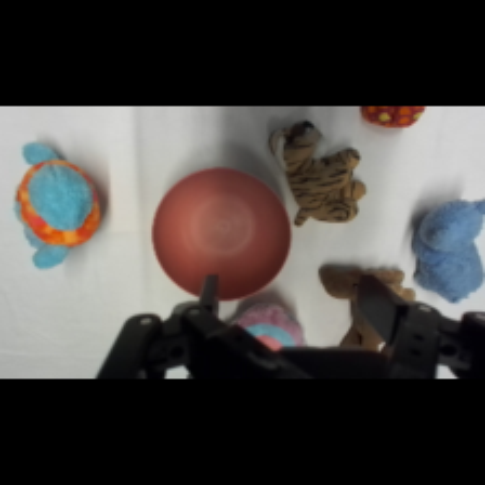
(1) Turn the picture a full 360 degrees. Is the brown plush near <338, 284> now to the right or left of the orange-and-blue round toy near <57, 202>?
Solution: right
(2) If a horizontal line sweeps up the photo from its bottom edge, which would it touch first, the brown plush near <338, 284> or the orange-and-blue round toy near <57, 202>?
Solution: the brown plush
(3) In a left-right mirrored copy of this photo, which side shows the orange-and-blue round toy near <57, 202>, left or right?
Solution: right
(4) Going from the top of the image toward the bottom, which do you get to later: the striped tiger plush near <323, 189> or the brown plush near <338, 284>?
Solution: the brown plush
